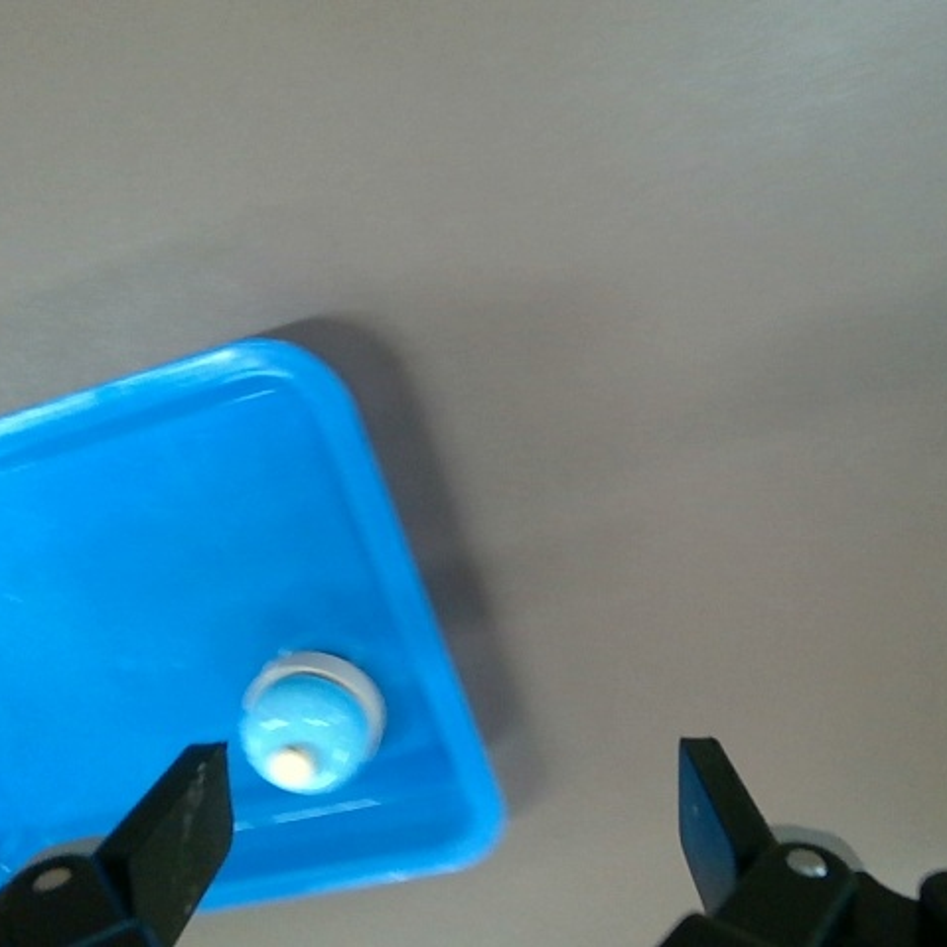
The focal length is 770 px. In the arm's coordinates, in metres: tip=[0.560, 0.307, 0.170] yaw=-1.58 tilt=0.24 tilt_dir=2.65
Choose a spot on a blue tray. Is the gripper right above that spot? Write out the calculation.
Blue tray: pixel (93, 561)
Going straight down, the gripper lands at: (519, 485)
Gap right in the picture ≈ -0.199 m
Gap up in the picture ≈ -0.040 m
Picture right, in the arm's axes = (cos(yaw), sin(yaw)) = (cos(-1.58), sin(-1.58)) = (-0.009, -1.000)
Picture up, in the arm's axes = (-sin(yaw), cos(yaw)) = (1.000, -0.009)
Move = gap right × picture right + gap up × picture up = -0.199 × (-0.009, -1.000) + (-0.040) × (1.000, -0.009) = (-0.038, 0.199) m
Goal = tip + move = (0.560, 0.307) + (-0.038, 0.199) = (0.522, 0.506) m
Distance to move = √((-0.038)² + 0.199²) = 0.203 m
Lined up (within 0.02 m)? 0.203 ≥ 0.02, so no
